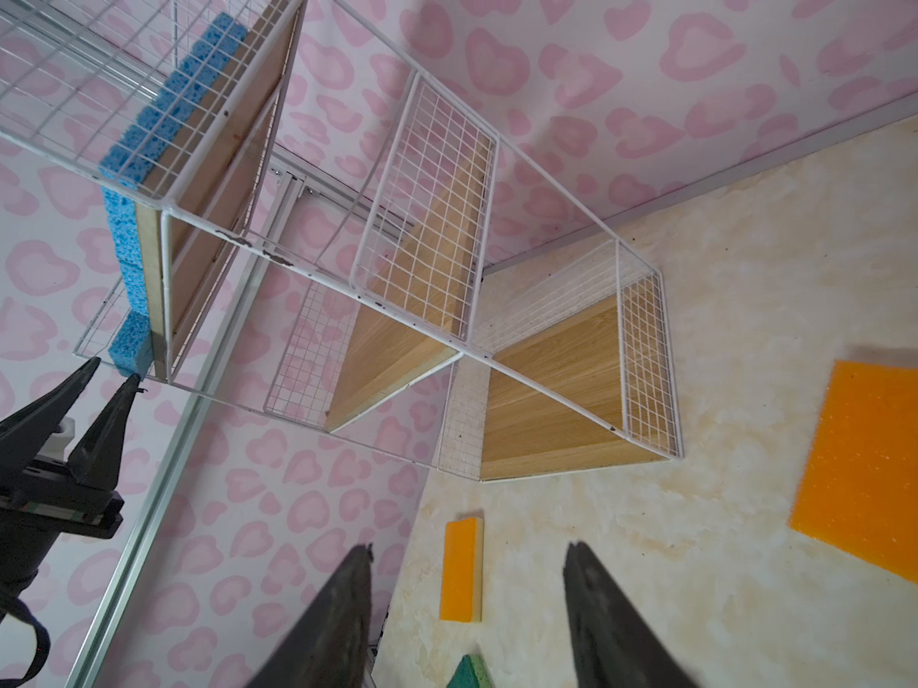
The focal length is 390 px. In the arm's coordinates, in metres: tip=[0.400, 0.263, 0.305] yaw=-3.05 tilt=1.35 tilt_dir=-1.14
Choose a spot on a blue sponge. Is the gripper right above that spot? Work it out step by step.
Blue sponge: pixel (130, 350)
Spot straight below the gripper: (875, 635)
Offset right in the picture ≈ -0.225 m
Offset up in the picture ≈ 0.155 m
Picture right, in the arm's axes = (cos(yaw), sin(yaw)) = (cos(-3.05), sin(-3.05)) = (-0.996, -0.091)
Picture up, in the arm's axes = (-sin(yaw), cos(yaw)) = (0.091, -0.996)
Move = offset right · picture right + offset up · picture up = -0.225 · (-0.996, -0.091) + 0.155 · (0.091, -0.996) = (0.238, -0.134) m
Goal = tip + move = (0.400, 0.263) + (0.238, -0.134) = (0.638, 0.129) m
Length of the move = √(0.238² + (-0.134)²) = 0.273 m
Lined up (within 0.02 m)? 0.273 ≥ 0.02, so no
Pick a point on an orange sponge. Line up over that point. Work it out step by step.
Orange sponge: pixel (902, 428)
Spot straight below the gripper: (875, 635)
Offset right in the picture ≈ 0.069 m
Offset up in the picture ≈ 0.089 m
Picture right, in the arm's axes = (cos(yaw), sin(yaw)) = (cos(-3.05), sin(-3.05)) = (-0.996, -0.091)
Picture up, in the arm's axes = (-sin(yaw), cos(yaw)) = (0.091, -0.996)
Move = offset right · picture right + offset up · picture up = 0.069 · (-0.996, -0.091) + 0.089 · (0.091, -0.996) = (-0.061, -0.095) m
Goal = tip + move = (0.400, 0.263) + (-0.061, -0.095) = (0.339, 0.168) m
Length of the move = √((-0.061)² + (-0.095)²) = 0.113 m
Lined up before the move (within 0.02 m)? 0.113 ≥ 0.02, so no
